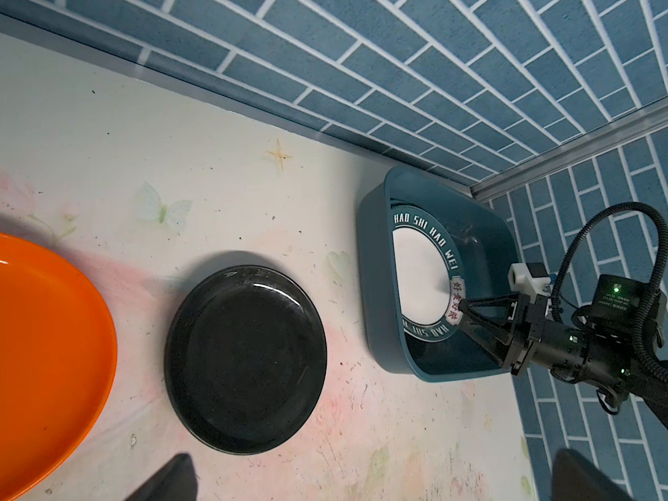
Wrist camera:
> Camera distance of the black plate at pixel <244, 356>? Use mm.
323 mm
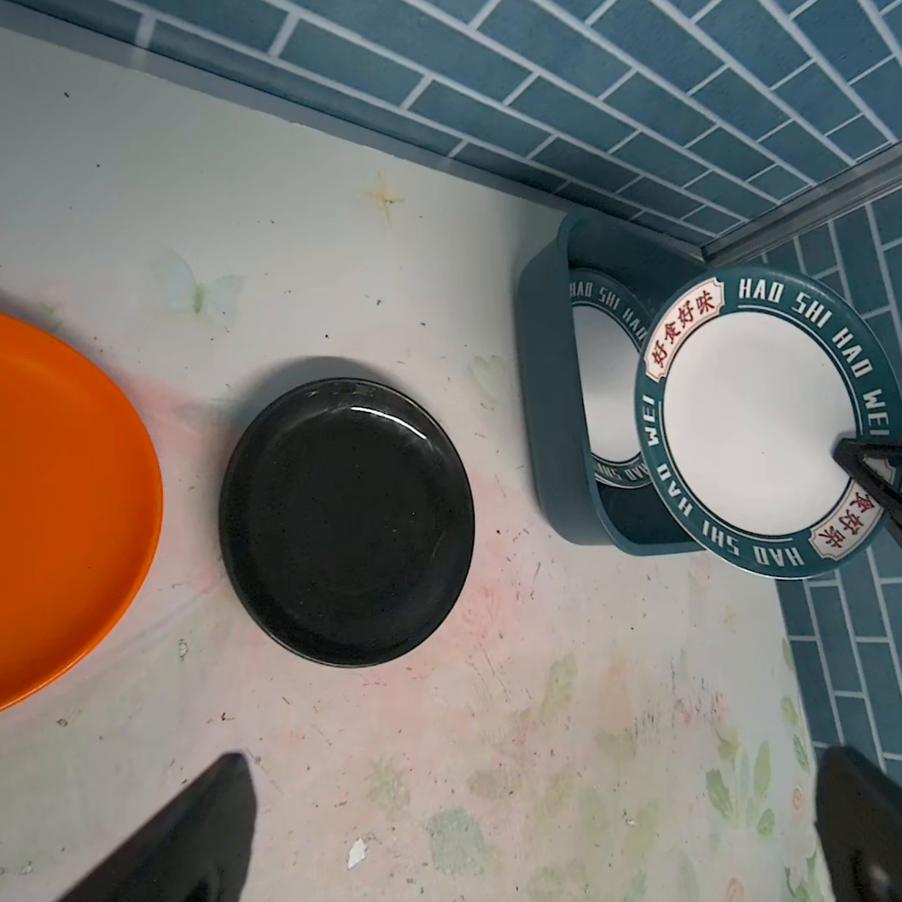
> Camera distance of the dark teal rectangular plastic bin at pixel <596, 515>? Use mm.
378 mm
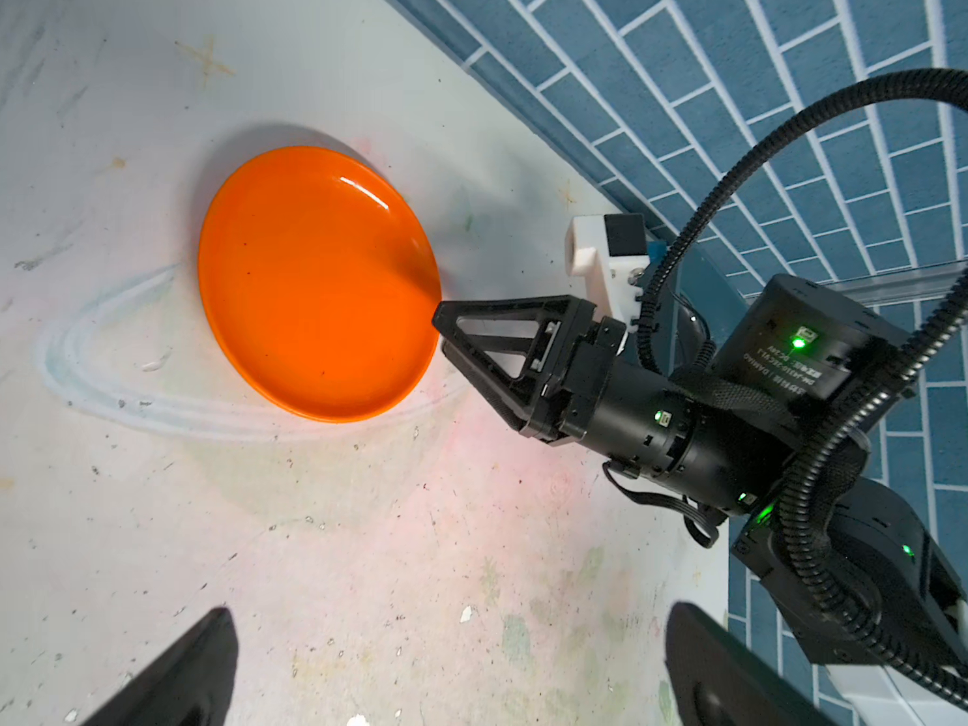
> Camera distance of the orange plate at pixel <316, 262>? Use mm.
269 mm
